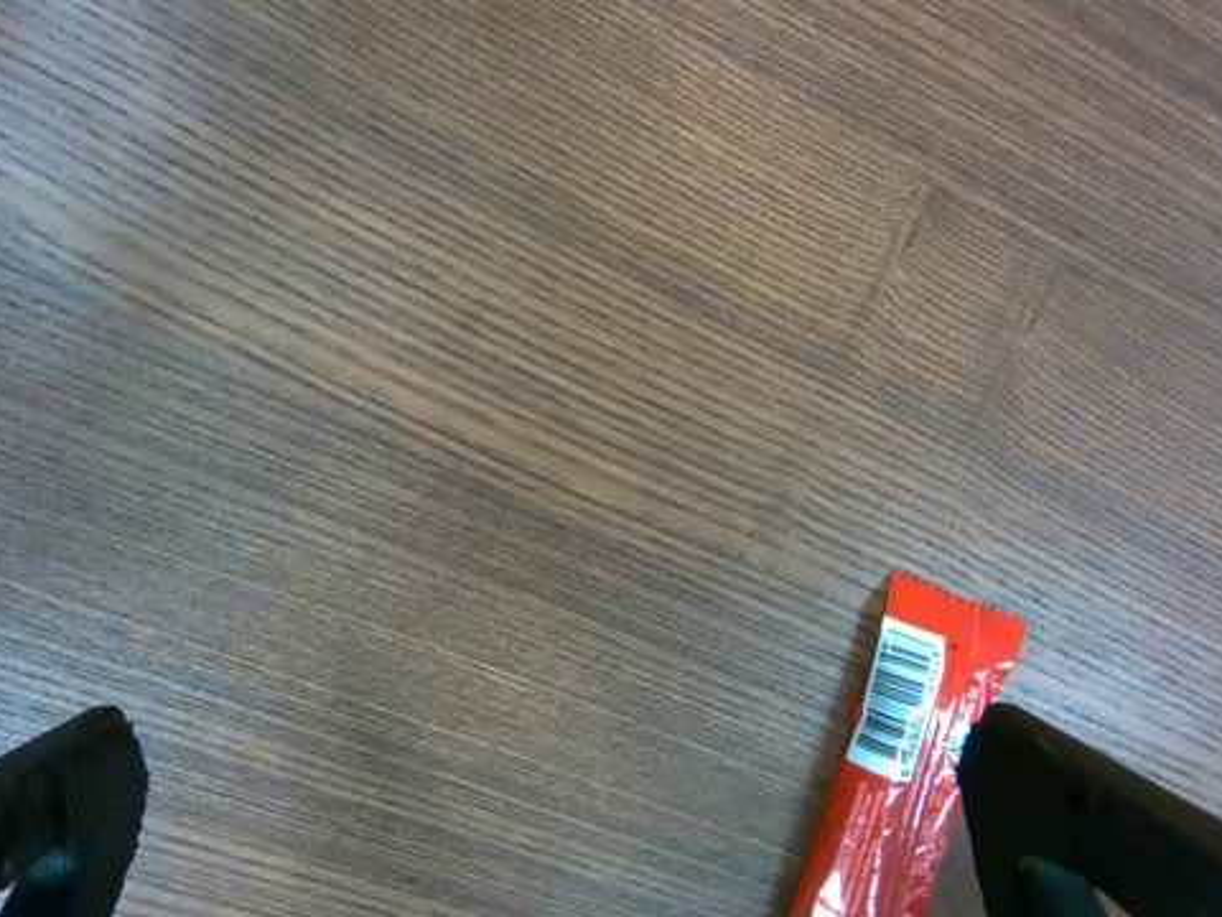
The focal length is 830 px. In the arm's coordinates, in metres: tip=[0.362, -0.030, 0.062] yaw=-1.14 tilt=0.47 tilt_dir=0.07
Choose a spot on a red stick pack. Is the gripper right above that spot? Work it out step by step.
Red stick pack: pixel (948, 640)
Where the gripper would land: (489, 619)
Offset right in the picture ≈ 0.101 m
Offset up in the picture ≈ -0.007 m
Picture right, in the arm's axes = (cos(yaw), sin(yaw)) = (cos(-1.14), sin(-1.14)) = (0.418, -0.909)
Picture up, in the arm's axes = (-sin(yaw), cos(yaw)) = (0.909, 0.418)
Move = offset right * picture right + offset up * picture up = 0.101 * (0.418, -0.909) + (-0.007) * (0.909, 0.418) = (0.036, -0.095) m
Target = tip + move = (0.362, -0.030) + (0.036, -0.095) = (0.398, -0.125) m
Length of the move = sqrt(0.036^2 + (-0.095)^2) = 0.102 m
Lined up (within 0.02 m)? 0.102 >= 0.02, so no
